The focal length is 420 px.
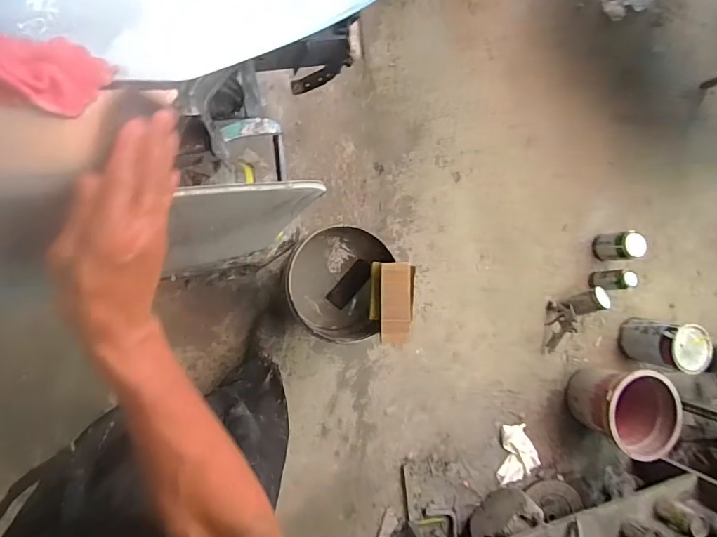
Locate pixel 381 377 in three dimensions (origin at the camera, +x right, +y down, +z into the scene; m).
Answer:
(0.075, 0.378, 1.496)

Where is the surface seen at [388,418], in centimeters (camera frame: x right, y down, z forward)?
(9.8, 51.5, 149.2)

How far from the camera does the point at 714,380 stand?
5.303 ft

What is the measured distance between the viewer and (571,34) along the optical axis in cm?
172.4

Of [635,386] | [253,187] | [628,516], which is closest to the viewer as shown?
[253,187]

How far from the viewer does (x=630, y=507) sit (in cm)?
135.5

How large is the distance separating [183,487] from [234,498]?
43 mm

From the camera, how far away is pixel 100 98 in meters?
0.281

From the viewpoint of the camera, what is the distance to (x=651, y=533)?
129.0 centimetres

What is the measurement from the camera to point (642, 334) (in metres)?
1.648

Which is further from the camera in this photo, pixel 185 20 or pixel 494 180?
pixel 494 180

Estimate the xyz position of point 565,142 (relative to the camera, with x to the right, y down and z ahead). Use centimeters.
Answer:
(82.1, -50.6, 171.3)

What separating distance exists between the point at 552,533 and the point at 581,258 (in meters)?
0.988

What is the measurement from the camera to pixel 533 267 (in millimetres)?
1652

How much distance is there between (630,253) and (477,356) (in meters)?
0.684

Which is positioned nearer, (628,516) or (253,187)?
(253,187)

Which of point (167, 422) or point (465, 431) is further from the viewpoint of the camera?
point (465, 431)

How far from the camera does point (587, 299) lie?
163.0 cm

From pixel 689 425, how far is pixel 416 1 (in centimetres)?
189.6

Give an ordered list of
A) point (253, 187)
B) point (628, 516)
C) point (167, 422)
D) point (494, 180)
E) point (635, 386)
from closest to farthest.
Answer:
point (167, 422) < point (253, 187) < point (628, 516) < point (635, 386) < point (494, 180)

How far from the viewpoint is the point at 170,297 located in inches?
49.44

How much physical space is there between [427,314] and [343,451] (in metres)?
0.553

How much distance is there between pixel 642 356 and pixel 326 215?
50.06 inches
